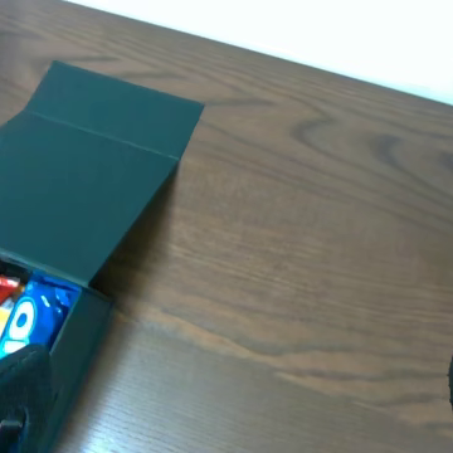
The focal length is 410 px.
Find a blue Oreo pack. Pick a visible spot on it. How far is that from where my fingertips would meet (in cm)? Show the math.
Where the fingertips would meet: at (244, 374), depth ≈ 9.5 cm
Blue Oreo pack: at (49, 296), depth ≈ 33.4 cm
Forward = object depth - fingertip depth = 33.4 - 9.5 = 23.9 cm
Right of the fingertips ≈ -16.1 cm
Down from the fingertips ≈ 2.4 cm
Straight-line distance = sqrt(forward^2 + right^2 + down^2) = sqrt(23.9^2 + (-16.1)^2 + 2.4^2) = 28.9 cm
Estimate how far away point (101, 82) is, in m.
0.49
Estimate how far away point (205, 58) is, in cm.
50.3
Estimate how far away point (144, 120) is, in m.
0.47
